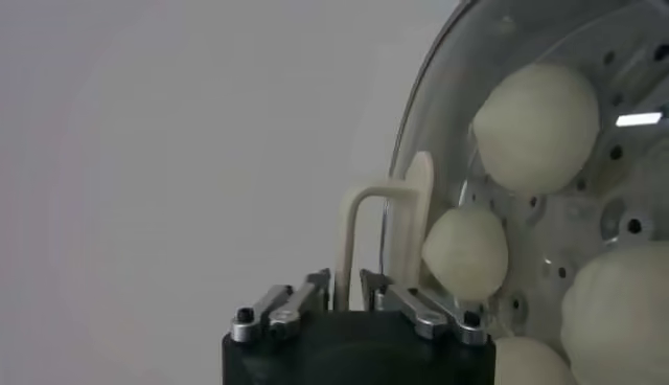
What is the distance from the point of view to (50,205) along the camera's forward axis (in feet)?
1.538

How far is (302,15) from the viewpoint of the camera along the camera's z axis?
47.5 cm

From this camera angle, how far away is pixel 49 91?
1.475 ft

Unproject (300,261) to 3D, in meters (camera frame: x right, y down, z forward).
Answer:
(-0.053, 0.100, 0.516)

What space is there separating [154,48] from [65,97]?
0.439 ft

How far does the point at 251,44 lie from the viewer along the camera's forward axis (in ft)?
1.547

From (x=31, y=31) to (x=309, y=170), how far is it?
0.398 meters

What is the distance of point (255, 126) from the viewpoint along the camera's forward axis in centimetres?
48.5

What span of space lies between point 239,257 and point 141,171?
0.182 meters

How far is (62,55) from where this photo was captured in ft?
1.462

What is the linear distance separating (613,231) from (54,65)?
0.609 m

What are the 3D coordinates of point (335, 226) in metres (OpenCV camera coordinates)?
(-0.002, 0.048, 0.513)

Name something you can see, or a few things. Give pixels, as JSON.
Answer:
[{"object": "perforated floor", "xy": [585, 220]}, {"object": "cream lid handle", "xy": [415, 209]}]

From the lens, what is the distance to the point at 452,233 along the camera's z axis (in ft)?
0.771

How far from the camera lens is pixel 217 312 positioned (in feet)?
1.677
